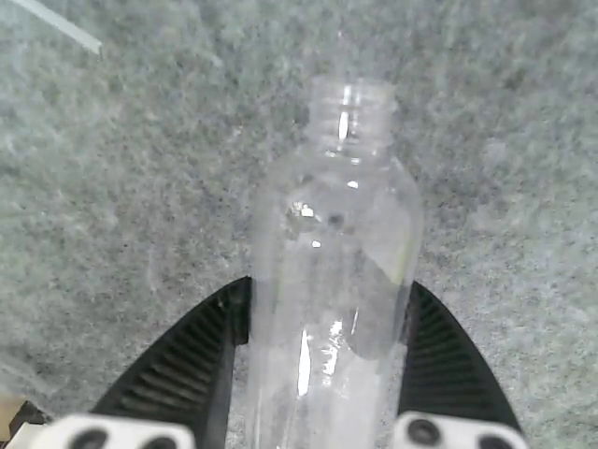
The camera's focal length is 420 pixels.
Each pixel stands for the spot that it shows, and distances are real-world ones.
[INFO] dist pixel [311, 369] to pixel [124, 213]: 8.2cm
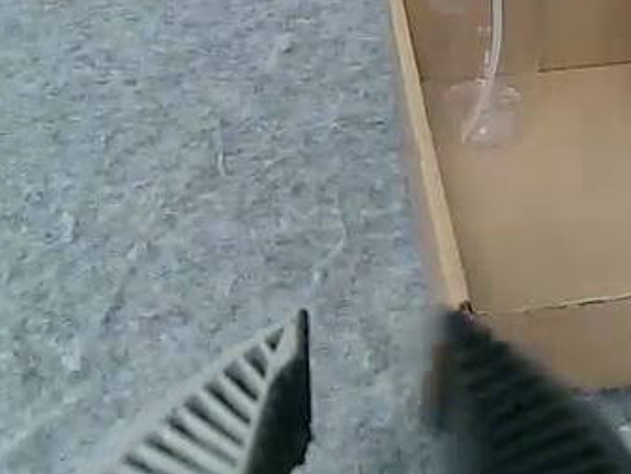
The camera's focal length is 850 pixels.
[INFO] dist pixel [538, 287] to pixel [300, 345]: 21.4cm
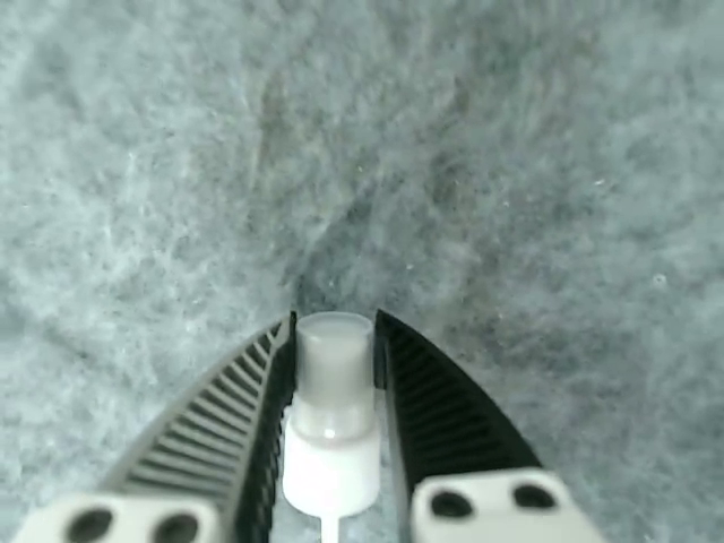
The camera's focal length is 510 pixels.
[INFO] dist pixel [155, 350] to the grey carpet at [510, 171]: 10.6cm
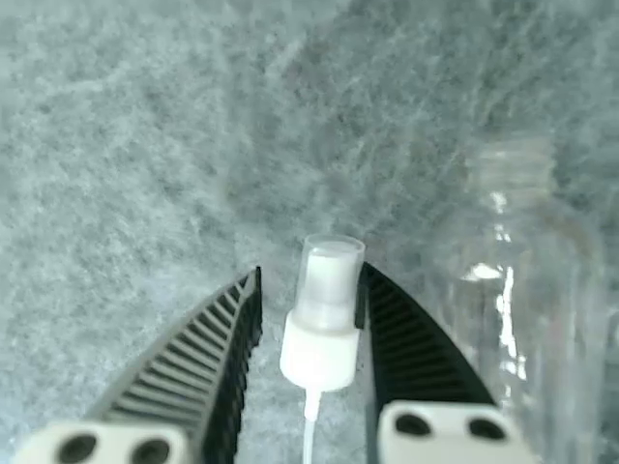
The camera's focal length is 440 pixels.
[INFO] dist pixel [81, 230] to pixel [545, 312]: 14.9cm
